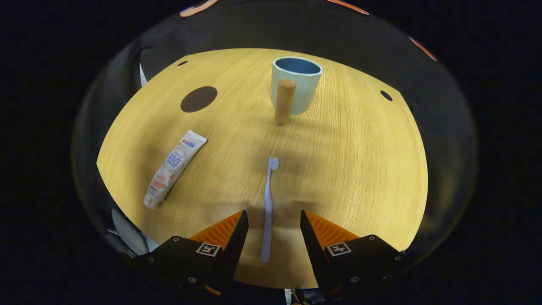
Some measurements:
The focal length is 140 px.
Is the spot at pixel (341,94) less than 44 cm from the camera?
Yes
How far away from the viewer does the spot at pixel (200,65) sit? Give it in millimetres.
~314 mm
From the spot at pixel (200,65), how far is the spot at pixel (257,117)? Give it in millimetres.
~372 mm
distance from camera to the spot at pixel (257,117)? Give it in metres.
~0.213 m
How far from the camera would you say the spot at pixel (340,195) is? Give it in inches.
~6.5 in
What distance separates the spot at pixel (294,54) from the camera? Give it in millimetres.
~349 mm
